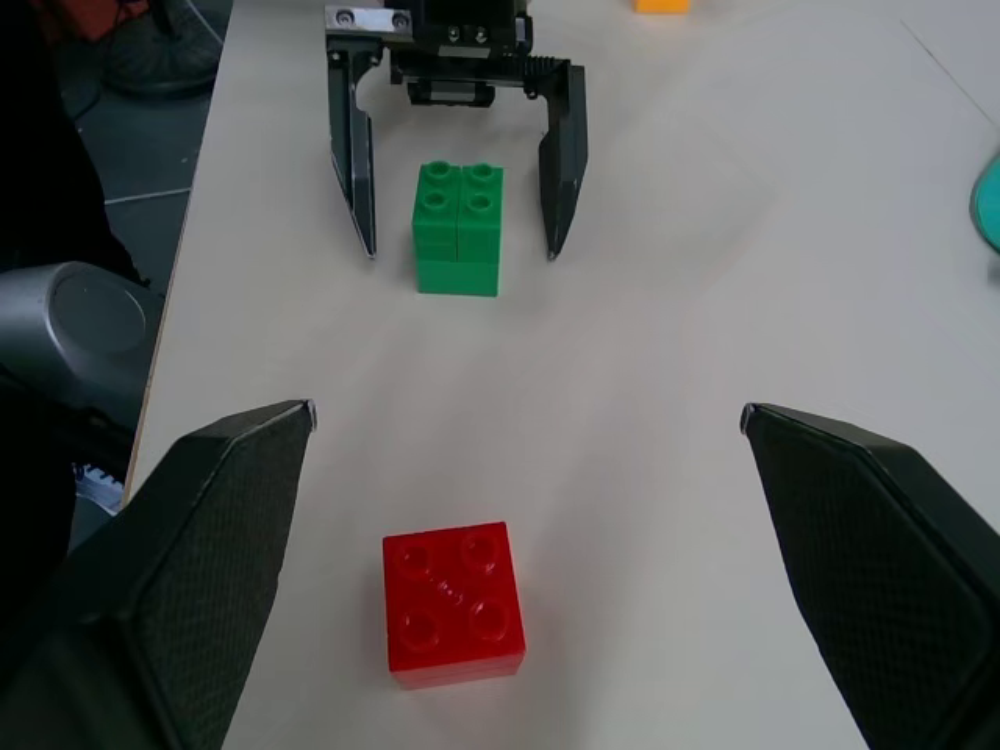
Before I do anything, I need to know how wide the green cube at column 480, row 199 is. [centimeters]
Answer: 1.4
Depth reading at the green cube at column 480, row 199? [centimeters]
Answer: 20.2
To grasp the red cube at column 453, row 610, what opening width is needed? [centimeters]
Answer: 2.9
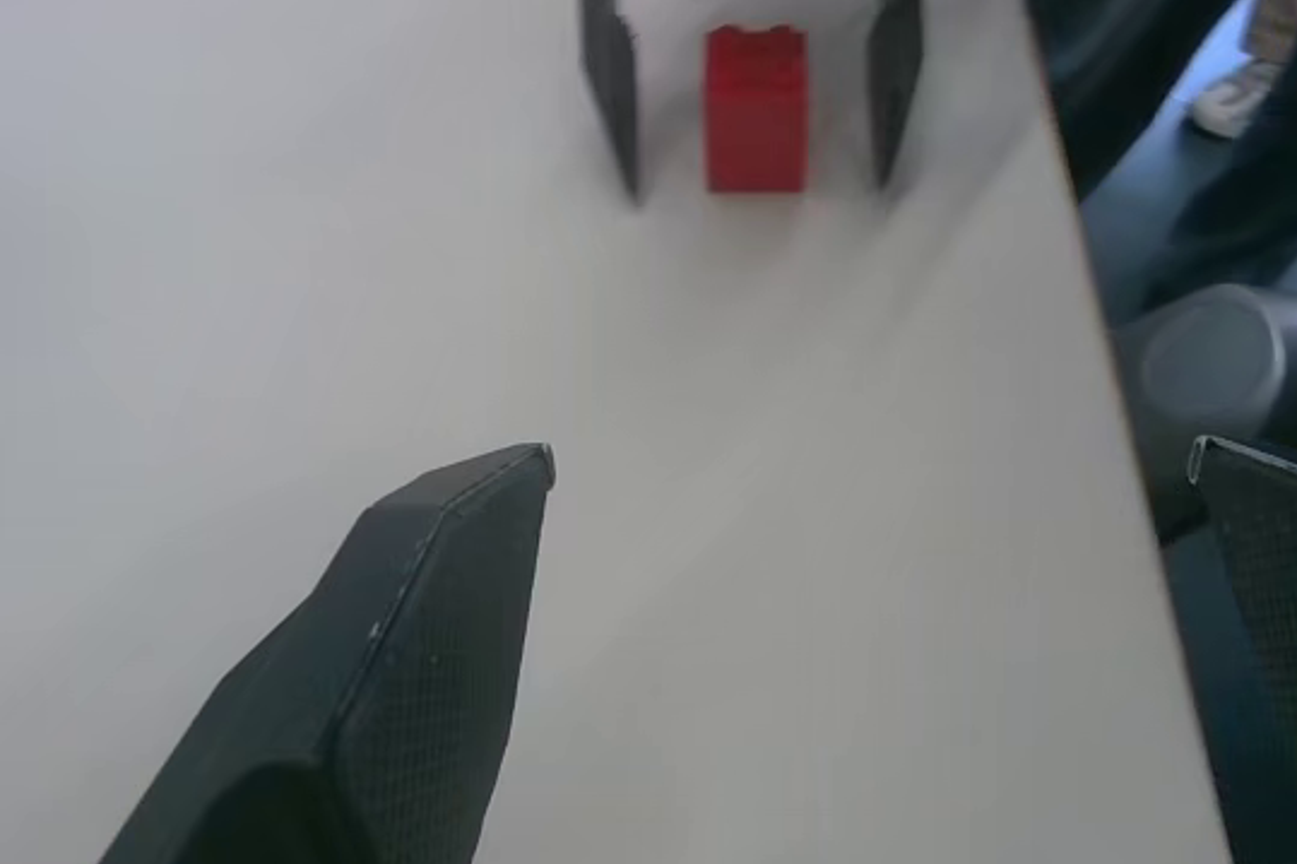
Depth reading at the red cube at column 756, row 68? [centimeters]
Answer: 27.0
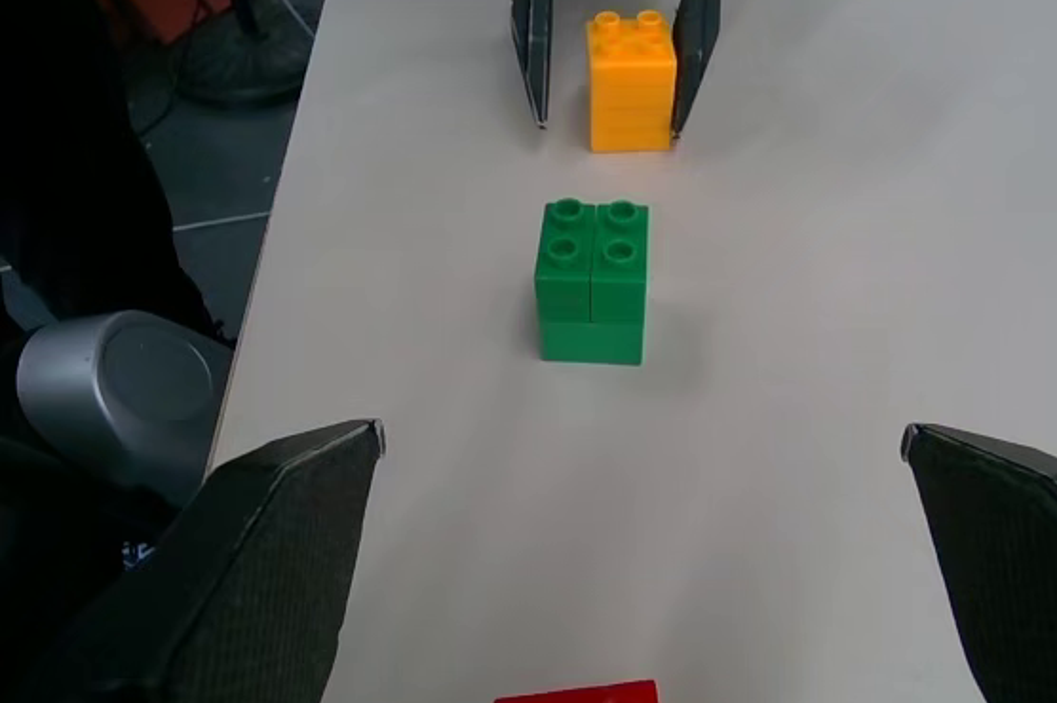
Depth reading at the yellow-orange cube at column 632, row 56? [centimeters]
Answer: 25.1
